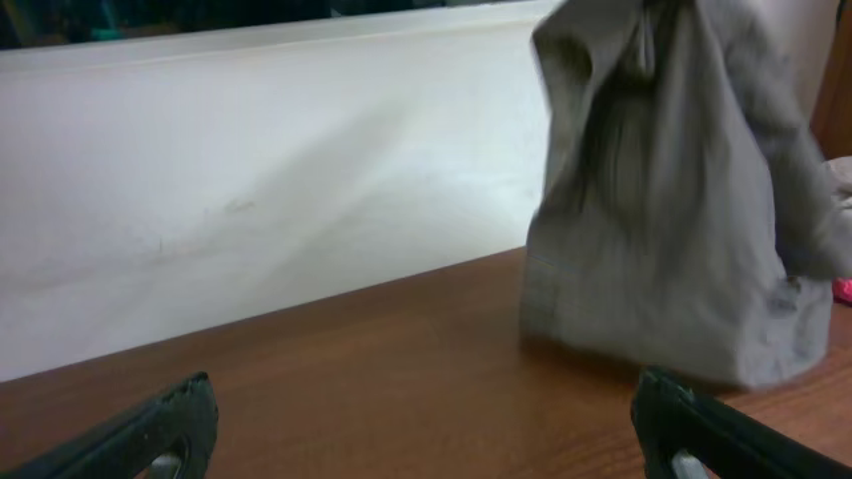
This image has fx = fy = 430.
Q1. How far must you still advance to be level with the cloth seen at column 740, row 268?
A1. I'd say 25.3 cm.

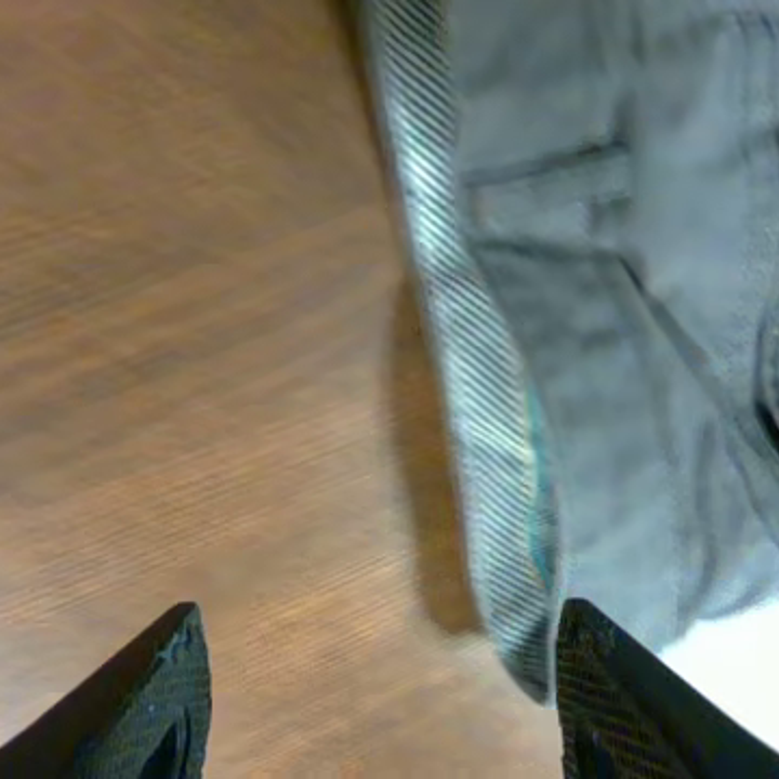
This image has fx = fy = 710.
Q2. How far must you still advance to be level with the cloth seen at column 738, row 187?
A2. I'd say 14.6 cm.

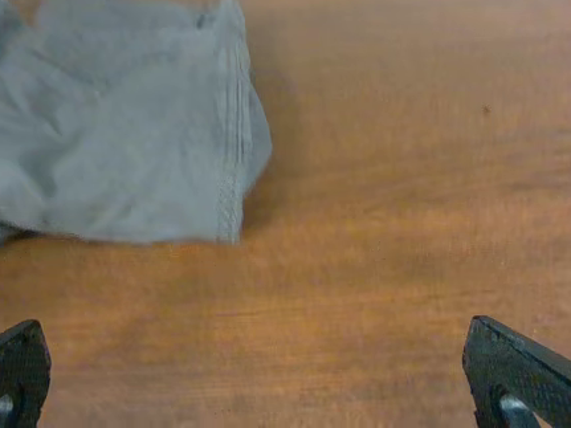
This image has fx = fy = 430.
Q3. How far must you still advance to be level with the grey cloth seen at column 89, row 137?
A3. I'd say 16.3 cm.

